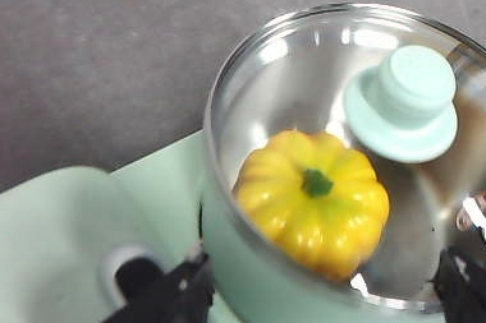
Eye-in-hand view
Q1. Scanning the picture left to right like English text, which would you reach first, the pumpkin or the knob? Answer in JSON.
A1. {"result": "the pumpkin"}

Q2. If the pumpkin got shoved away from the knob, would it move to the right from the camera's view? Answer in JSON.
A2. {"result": "no"}

